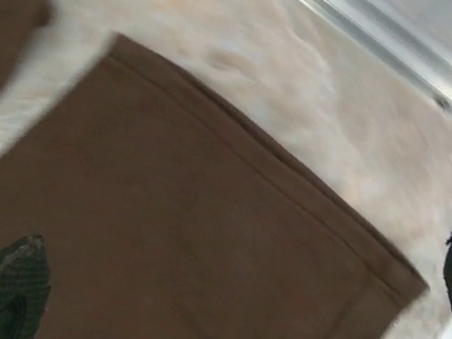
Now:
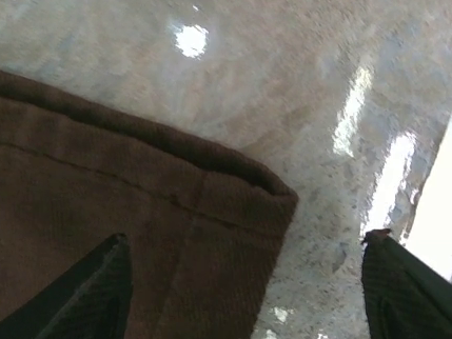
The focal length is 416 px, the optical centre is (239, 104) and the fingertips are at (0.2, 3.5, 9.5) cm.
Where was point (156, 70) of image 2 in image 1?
[362, 185]
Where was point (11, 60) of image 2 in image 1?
[299, 153]
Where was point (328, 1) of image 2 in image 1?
[446, 187]
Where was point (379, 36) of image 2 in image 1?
out of view
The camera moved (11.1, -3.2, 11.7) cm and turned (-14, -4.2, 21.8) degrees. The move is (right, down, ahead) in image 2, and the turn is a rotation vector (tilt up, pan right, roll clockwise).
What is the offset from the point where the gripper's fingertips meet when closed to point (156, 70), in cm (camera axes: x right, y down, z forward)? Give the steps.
Same point in image 1: (362, 185)
Lens distortion: small
Corrected for the turn = (362, 185) rotated by (14, 4.2, -21.8) degrees = (397, 27)
Parallax in x = 397 - 156 = 241 px
Pixels from centre = 397 - 239 = 158 px
Depth = (focal length * move right - pixels from centre * move ahead) / parallax = (416 * 11.1 - 158 * 11.7) / 241 = (4617.6 - 1848.6) / 241 = 2769 / 241 = 11.5 cm
Right of the camera = (x - centre x) * depth / focal length = (156 - 239) * 11.5 / 416 = -2.3 cm
Down from the camera = (y - centre y) * depth / focal length = (70 - 104) * 11.5 / 416 = -0.9 cm
From the fingertips = (right, down, depth) - fingertips = (-2.3, -0.9, 11.5) - (0.2, 3.5, 9.5) = (-2.5, -4.4, 2.0) cm
Is that point where the fingertips would close? no
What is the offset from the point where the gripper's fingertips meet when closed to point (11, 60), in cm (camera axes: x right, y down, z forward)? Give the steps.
Same point in image 1: (299, 153)
Lens distortion: small
Corrected for the turn = (299, 153) rotated by (14, 4.2, -21.8) degrees = (325, 21)
Parallax in x = 325 - 11 = 314 px
Pixels from centre = 325 - 239 = 86 px
Depth = (focal length * move right - pixels from centre * move ahead) / parallax = (416 * 11.1 - 86 * 11.7) / 314 = (4617.6 - 1006.2) / 314 = 3611.4 / 314 = 11.5 cm
Right of the camera = (x - centre x) * depth / focal length = (11 - 239) * 11.5 / 416 = -6.3 cm
Down from the camera = (y - centre y) * depth / focal length = (60 - 104) * 11.5 / 416 = -1.2 cm
From the fingertips = (right, down, depth) - fingertips = (-6.3, -1.2, 11.5) - (0.2, 3.5, 9.5) = (-6.5, -4.7, 2.0) cm
Is that point where the fingertips would close? no
